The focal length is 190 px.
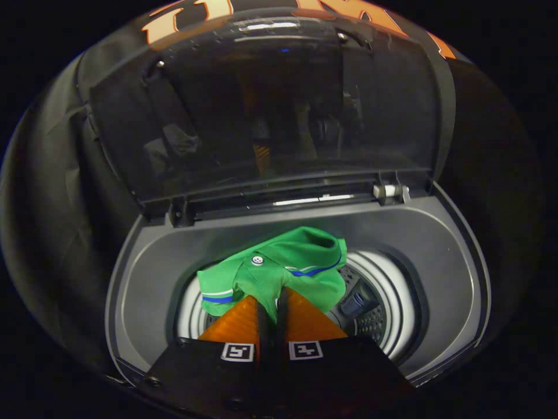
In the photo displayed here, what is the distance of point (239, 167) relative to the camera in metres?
0.182

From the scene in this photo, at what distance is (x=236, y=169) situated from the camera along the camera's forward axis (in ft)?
0.601

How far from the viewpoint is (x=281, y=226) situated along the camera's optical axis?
0.174 meters

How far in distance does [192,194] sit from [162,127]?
3.69 inches

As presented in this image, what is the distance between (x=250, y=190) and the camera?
193mm

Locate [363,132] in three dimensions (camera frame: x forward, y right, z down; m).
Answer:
(0.157, 0.084, -0.088)

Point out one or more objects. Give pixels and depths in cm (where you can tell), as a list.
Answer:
- open washing machine (418, 244)
- green shirt (291, 267)
- lid (267, 110): 14.5 cm

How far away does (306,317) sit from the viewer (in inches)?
3.65

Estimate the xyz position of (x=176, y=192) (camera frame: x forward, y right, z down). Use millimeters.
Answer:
(195, -120, -24)

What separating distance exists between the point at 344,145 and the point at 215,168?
13.4cm

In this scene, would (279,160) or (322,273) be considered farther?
(279,160)

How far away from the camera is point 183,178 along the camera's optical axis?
186mm

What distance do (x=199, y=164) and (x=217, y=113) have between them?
6.5 centimetres

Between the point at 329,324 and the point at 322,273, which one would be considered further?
the point at 322,273

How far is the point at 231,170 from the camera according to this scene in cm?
18.3

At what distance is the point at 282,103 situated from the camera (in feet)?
0.460

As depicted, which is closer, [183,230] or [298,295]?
[298,295]
